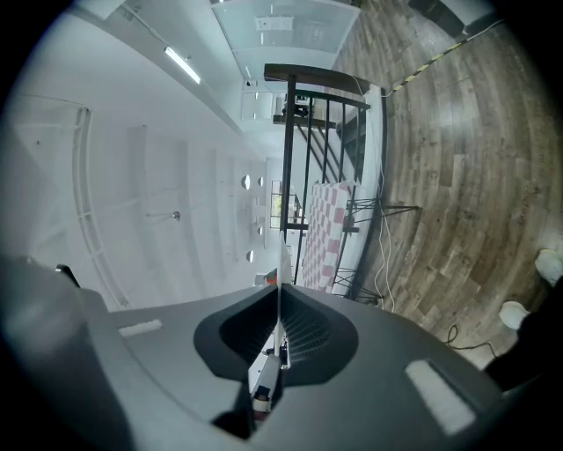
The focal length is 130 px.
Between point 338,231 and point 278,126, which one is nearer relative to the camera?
point 338,231

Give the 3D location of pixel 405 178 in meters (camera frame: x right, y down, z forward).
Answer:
(1.104, -0.395, 0.931)

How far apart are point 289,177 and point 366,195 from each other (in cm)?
92.9

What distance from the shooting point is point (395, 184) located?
106.3 cm

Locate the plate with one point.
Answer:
(278,263)

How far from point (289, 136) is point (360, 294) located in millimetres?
2057

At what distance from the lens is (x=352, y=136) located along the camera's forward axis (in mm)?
2107

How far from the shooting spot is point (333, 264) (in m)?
0.82

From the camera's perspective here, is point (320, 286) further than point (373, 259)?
No

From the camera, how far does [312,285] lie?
1070mm

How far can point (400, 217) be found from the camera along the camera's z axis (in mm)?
1000

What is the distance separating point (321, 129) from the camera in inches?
98.35

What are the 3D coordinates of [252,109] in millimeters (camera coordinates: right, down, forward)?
(-951, -3551, 3452)

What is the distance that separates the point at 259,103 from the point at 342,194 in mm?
4845

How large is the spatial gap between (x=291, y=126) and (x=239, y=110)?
3.44 metres

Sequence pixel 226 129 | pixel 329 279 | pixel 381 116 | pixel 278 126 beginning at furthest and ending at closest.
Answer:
pixel 278 126, pixel 226 129, pixel 381 116, pixel 329 279

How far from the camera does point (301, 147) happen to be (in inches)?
103.17

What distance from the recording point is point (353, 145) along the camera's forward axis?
223.3 cm
